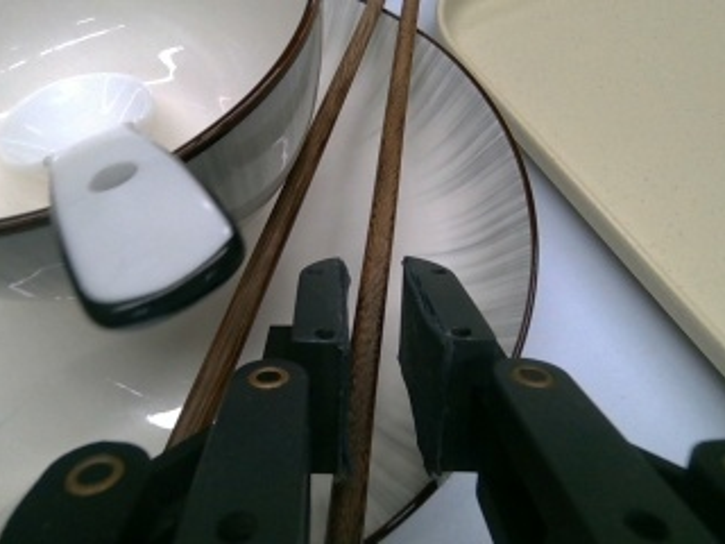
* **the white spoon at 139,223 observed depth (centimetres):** 5.1
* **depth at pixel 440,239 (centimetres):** 14.1
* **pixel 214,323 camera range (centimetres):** 13.1
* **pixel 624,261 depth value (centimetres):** 14.6
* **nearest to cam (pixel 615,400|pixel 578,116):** pixel 615,400
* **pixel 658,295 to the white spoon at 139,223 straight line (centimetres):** 13.8
